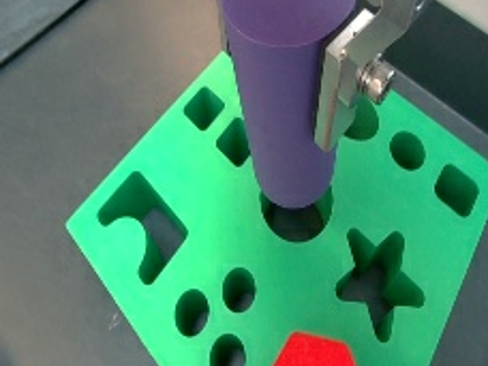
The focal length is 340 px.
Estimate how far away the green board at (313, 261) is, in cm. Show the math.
Actual span ~ 24.5 cm
Edges: (108, 180), (449, 315)
Apparent span = sqrt((449 - 108)**2 + (315 - 180)**2) = 367 px
Distance = focal length * actual span / apparent span = 340 * 24.5 / 367 = 22.7 cm
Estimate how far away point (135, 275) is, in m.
0.222
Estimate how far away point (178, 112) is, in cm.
27.6
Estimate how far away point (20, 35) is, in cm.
37.4
